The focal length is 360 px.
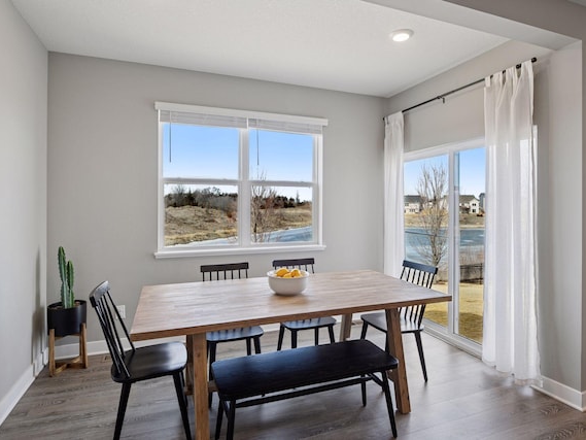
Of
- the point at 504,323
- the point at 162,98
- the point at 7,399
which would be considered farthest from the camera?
the point at 162,98

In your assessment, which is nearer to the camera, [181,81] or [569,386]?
[569,386]

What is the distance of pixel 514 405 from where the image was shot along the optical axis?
243 cm

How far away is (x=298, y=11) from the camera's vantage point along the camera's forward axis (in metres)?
2.52

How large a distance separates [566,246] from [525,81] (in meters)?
1.22

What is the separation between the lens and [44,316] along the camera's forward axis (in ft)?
10.2

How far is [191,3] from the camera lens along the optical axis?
2.42 m

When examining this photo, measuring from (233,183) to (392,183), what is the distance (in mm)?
1805

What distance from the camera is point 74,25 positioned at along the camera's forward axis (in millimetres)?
2715

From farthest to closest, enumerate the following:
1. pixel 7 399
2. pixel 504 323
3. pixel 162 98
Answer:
pixel 162 98, pixel 504 323, pixel 7 399

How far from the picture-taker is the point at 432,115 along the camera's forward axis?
3.70 metres

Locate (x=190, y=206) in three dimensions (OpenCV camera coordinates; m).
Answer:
(-1.06, -0.14, 3.71)

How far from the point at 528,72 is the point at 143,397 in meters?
3.61

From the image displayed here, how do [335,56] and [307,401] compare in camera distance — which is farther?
[335,56]

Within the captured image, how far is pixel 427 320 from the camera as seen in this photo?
12.9 ft

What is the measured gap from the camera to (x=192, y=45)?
3.04 m

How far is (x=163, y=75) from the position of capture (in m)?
3.49

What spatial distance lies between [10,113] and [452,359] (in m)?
3.91

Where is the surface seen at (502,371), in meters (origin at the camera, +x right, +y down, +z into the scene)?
(1.63, 1.18, 2.80)

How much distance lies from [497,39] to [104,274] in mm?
3936

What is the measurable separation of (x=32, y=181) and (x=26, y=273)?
2.33ft

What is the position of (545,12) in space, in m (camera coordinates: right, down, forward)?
(1.56, -1.28, 2.22)

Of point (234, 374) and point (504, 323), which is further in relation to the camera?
point (504, 323)
